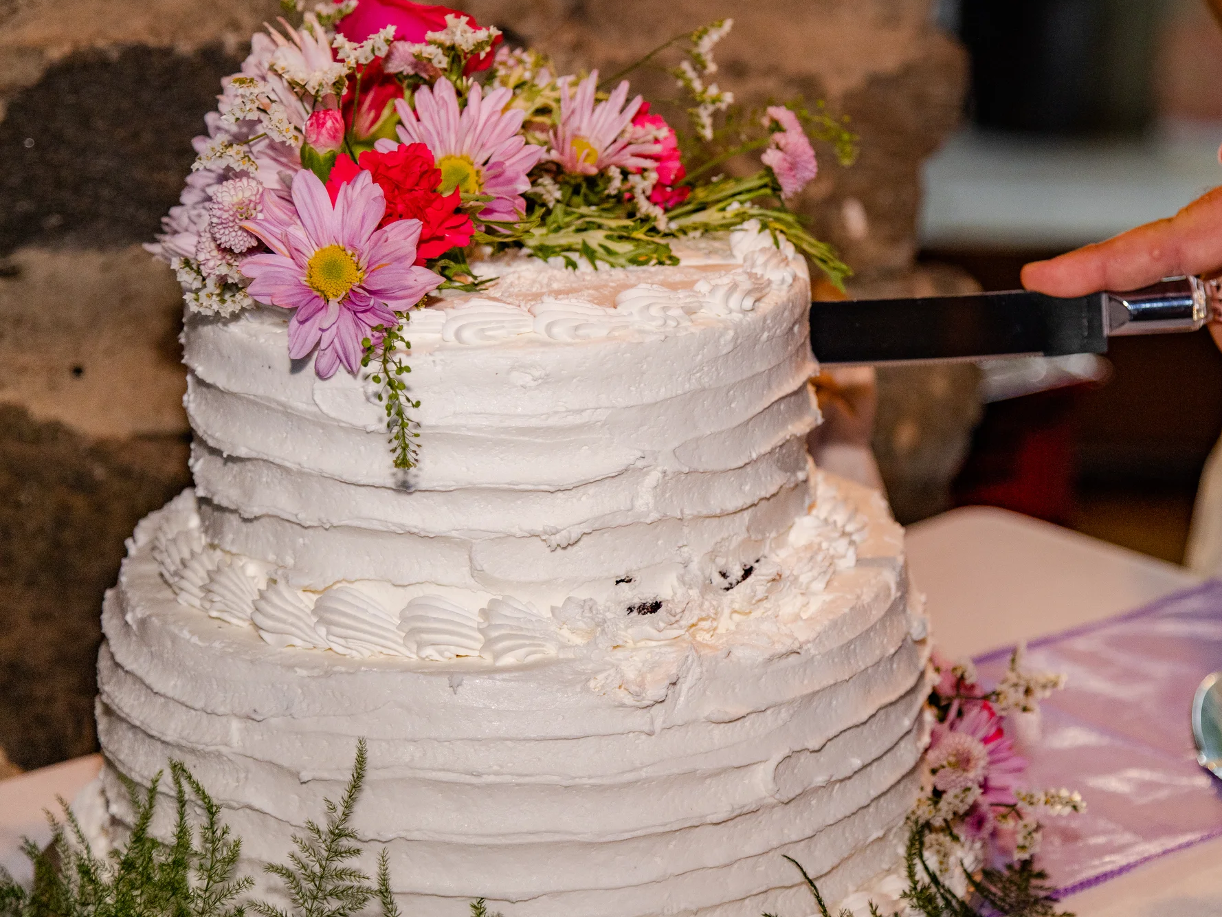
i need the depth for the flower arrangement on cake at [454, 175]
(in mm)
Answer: about 744 mm
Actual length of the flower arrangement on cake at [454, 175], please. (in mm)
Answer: about 220 mm
